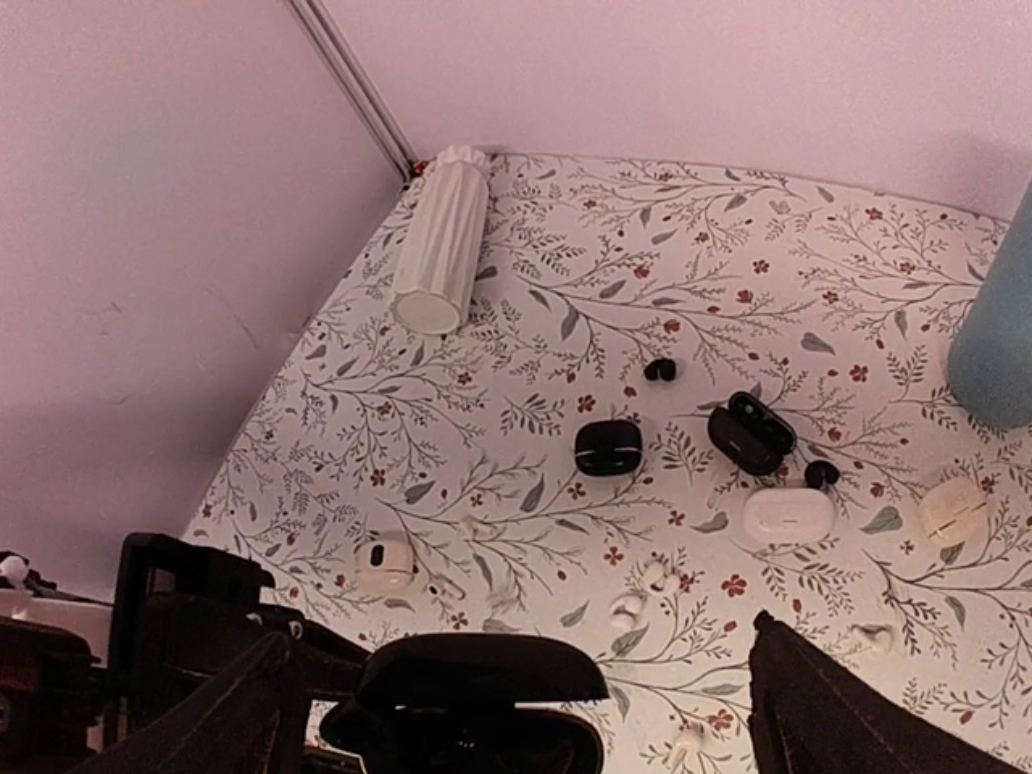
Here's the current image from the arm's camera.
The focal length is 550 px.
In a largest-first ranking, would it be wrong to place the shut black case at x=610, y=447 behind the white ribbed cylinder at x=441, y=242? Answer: no
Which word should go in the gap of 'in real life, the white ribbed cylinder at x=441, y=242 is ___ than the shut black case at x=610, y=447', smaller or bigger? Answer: bigger
